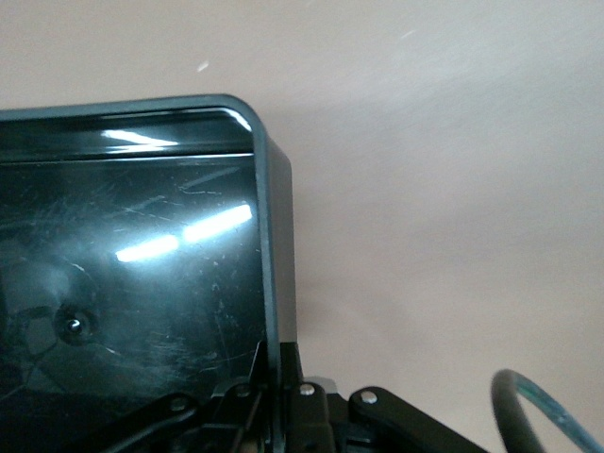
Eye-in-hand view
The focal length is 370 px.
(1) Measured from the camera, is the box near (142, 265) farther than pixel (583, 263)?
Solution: no
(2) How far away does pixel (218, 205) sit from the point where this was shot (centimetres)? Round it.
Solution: Roughly 21 centimetres from the viewpoint.
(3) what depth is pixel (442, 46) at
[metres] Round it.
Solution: It's roughly 0.24 metres from the lens.
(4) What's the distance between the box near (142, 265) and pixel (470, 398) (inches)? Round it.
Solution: That's roughly 11 inches.
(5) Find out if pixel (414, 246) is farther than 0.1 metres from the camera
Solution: yes
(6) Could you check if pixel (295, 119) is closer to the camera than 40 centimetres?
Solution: yes
